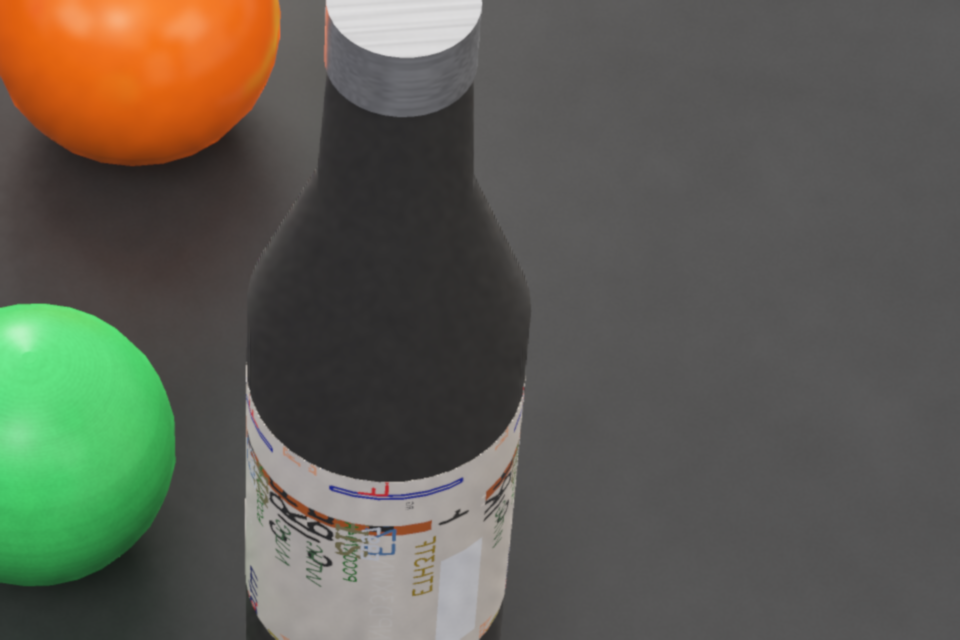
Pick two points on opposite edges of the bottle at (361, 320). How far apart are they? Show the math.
Actual span: about 5.9 cm
Edges: (247, 320), (529, 320)
Span in the image = 529 - 247 = 282 px
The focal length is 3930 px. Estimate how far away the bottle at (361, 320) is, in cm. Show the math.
Depth = focal length * actual span / span in the image = 3930 * 5.9 / 282 = 82.2 cm
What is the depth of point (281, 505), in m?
0.849
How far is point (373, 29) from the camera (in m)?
0.749
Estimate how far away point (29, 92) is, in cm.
99.4
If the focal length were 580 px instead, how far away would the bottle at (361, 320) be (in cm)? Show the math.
Depth = focal length * actual span / span in the image = 580 * 5.9 / 282 = 12.1 cm
